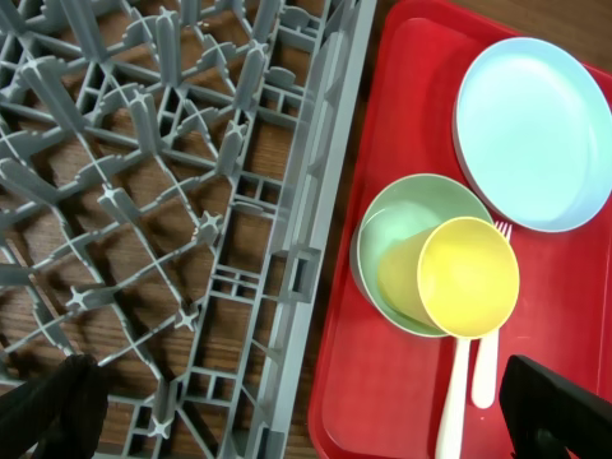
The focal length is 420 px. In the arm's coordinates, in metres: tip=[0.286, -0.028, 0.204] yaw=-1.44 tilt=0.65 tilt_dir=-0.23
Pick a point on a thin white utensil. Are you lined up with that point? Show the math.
Thin white utensil: pixel (483, 386)
Where the gripper would land if lowered straight down: (224, 317)
Offset right in the picture ≈ 0.217 m
Offset up in the picture ≈ -0.060 m
Picture right, in the arm's axes = (cos(yaw), sin(yaw)) = (cos(-1.44), sin(-1.44)) = (0.130, -0.991)
Picture up, in the arm's axes = (-sin(yaw), cos(yaw)) = (0.991, 0.130)
Move = offset right × picture right + offset up × picture up = 0.217 × (0.130, -0.991) + (-0.060) × (0.991, 0.130) = (-0.031, -0.223) m
New position = tip + move = (0.286, -0.028) + (-0.031, -0.223) = (0.255, -0.251) m
Length of the move = √((-0.031)² + (-0.223)²) = 0.225 m
Lined up (within 0.02 m)? 0.225 ≥ 0.02, so no
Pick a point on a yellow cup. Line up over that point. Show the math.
Yellow cup: pixel (449, 269)
Where the gripper would land if lowered straight down: (224, 317)
Offset right in the picture ≈ 0.168 m
Offset up in the picture ≈ 0.036 m
Picture right, in the arm's axes = (cos(yaw), sin(yaw)) = (cos(-1.44), sin(-1.44)) = (0.130, -0.991)
Picture up, in the arm's axes = (-sin(yaw), cos(yaw)) = (0.991, 0.130)
Move = offset right × picture right + offset up × picture up = 0.168 × (0.130, -0.991) + 0.036 × (0.991, 0.130) = (0.058, -0.162) m
New position = tip + move = (0.286, -0.028) + (0.058, -0.162) = (0.344, -0.190) m
Length of the move = √(0.058² + (-0.162)²) = 0.172 m
Lined up to begin with (within 0.02 m)? 0.172 ≥ 0.02, so no
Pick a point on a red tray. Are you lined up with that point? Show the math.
Red tray: pixel (384, 367)
Where the gripper would land if lowered straight down: (224, 317)
Offset right in the picture ≈ 0.129 m
Offset up in the picture ≈ -0.041 m
Picture right, in the arm's axes = (cos(yaw), sin(yaw)) = (cos(-1.44), sin(-1.44)) = (0.130, -0.991)
Picture up, in the arm's axes = (-sin(yaw), cos(yaw)) = (0.991, 0.130)
Move = offset right × picture right + offset up × picture up = 0.129 × (0.130, -0.991) + (-0.041) × (0.991, 0.130) = (-0.024, -0.133) m
New position = tip + move = (0.286, -0.028) + (-0.024, -0.133) = (0.262, -0.161) m
Length of the move = √((-0.024)² + (-0.133)²) = 0.135 m
Lined up (within 0.02 m)? 0.135 ≥ 0.02, so no
